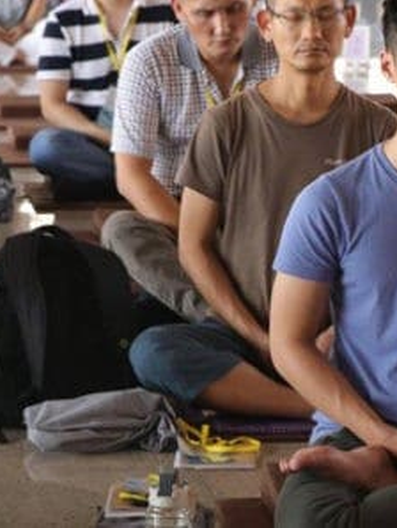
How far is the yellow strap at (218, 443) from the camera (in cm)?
530.7
